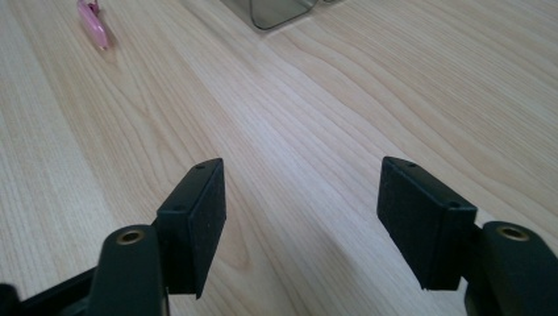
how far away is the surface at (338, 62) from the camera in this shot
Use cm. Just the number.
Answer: 19.2
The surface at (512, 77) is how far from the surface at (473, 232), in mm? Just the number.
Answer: 178
